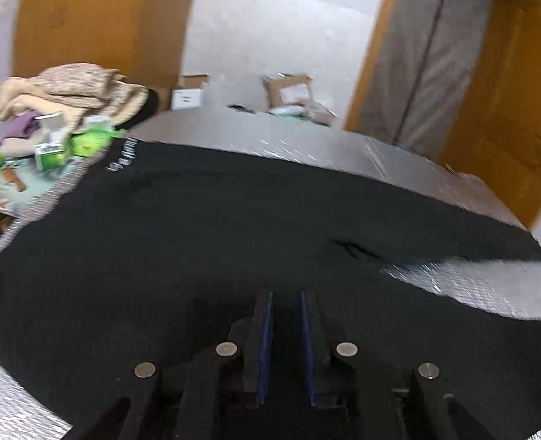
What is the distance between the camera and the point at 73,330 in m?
0.126

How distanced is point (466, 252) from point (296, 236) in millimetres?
246

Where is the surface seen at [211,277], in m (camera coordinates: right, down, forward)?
(-0.042, 0.040, 0.184)

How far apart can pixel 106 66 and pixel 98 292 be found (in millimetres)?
993

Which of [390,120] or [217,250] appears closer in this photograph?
[217,250]

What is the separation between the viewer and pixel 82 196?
0.224 m

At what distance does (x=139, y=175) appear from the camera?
0.872ft

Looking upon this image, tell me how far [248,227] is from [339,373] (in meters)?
0.178

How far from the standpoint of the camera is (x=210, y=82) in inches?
51.16

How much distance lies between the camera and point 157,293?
0.538ft

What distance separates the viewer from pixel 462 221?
353 mm

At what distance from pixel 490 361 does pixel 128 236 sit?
1.088 feet

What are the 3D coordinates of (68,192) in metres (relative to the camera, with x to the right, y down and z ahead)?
(-0.223, -0.031, 0.232)

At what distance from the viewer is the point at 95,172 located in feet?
0.862

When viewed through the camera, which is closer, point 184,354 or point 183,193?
point 184,354

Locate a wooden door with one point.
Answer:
(530, 96)

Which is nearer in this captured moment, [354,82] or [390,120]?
[354,82]

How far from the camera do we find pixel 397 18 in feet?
3.772
